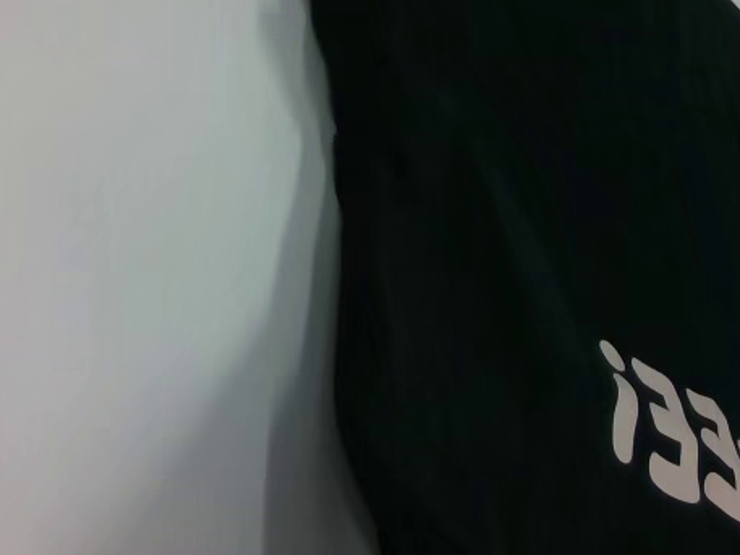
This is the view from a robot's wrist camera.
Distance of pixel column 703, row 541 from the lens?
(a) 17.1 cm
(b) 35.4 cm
(b) 35.4 cm

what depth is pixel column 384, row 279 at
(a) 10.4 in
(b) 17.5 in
(a) 10.4 in

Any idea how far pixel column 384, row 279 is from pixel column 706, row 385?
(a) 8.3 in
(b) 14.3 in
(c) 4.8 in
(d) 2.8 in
(a) 8.3 in

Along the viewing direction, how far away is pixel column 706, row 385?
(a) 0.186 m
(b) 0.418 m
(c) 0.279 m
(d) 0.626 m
(b) 0.418 m

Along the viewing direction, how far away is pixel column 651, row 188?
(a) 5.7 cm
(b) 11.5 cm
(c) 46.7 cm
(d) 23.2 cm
(c) 46.7 cm

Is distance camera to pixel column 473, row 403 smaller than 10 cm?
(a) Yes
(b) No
(b) No

